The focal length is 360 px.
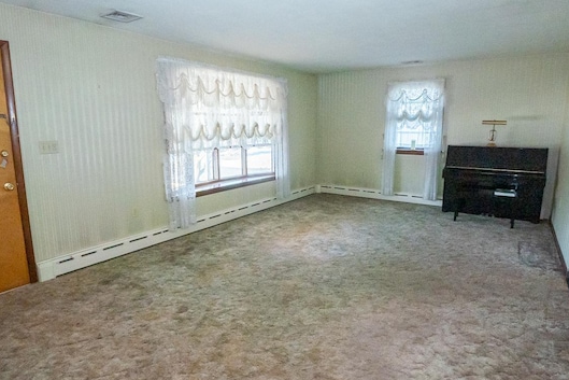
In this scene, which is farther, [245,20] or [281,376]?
[245,20]

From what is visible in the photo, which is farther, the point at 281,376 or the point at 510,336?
the point at 510,336

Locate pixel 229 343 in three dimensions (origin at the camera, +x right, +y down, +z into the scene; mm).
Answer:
(-341, 948, 2209)

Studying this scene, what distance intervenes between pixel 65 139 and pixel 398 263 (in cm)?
330

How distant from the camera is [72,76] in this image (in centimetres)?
314

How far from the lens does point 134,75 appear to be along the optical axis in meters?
3.65

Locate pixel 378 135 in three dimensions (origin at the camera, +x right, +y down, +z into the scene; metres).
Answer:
(1.62, -0.96, 6.30)

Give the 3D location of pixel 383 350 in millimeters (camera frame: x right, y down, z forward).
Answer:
(586, 954, 2174)

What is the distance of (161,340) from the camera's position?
2231 mm

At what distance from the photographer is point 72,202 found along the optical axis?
10.6 ft

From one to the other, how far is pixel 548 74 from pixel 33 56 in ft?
19.7

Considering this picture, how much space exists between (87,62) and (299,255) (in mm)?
2754

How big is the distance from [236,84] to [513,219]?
13.2 feet

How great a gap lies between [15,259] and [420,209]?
17.0 ft

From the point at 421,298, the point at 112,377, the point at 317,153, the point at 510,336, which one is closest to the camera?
the point at 112,377

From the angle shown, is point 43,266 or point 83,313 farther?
point 43,266

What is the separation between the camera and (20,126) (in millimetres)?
2833

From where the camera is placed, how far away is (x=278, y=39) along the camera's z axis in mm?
3859

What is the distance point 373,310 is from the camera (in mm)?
2631

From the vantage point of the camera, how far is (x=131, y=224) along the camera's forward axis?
3.78 metres

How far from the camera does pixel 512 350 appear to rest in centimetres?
218

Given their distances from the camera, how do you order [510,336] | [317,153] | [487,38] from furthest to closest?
[317,153] → [487,38] → [510,336]

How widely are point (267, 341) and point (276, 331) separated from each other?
0.44 feet
